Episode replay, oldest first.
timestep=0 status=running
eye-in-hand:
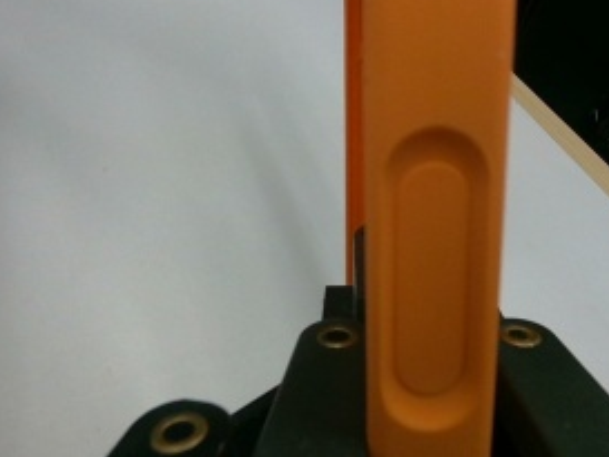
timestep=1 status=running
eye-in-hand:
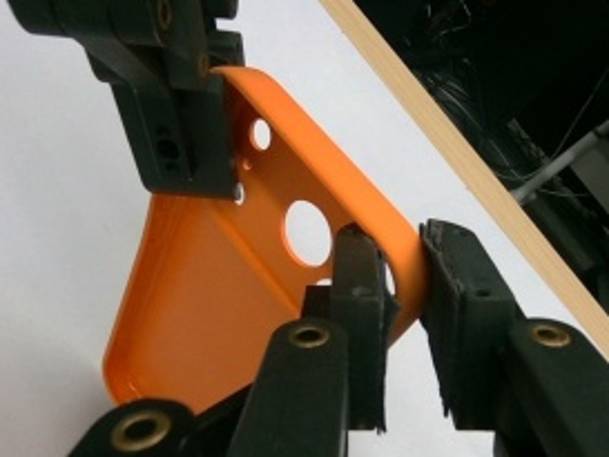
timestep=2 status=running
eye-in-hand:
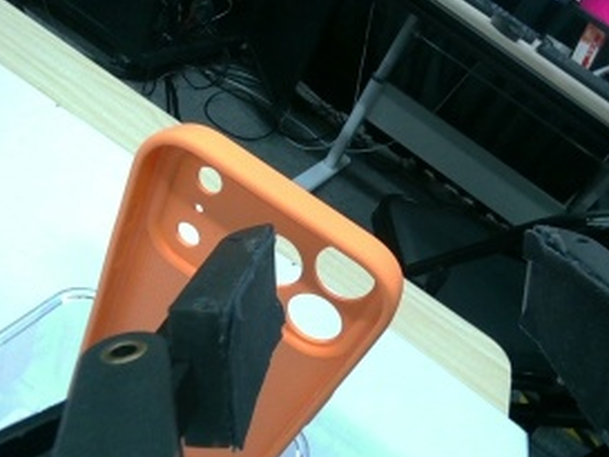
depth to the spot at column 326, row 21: 152.2 cm
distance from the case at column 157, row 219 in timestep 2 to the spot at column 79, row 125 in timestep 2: 25.3 cm
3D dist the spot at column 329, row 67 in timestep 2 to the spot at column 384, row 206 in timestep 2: 101.1 cm
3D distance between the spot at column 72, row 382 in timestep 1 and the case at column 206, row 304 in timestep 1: 9.7 cm
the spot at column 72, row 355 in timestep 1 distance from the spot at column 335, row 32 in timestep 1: 37.2 cm
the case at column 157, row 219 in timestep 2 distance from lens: 13.9 cm
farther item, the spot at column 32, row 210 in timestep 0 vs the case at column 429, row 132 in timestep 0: the spot at column 32, row 210 in timestep 0
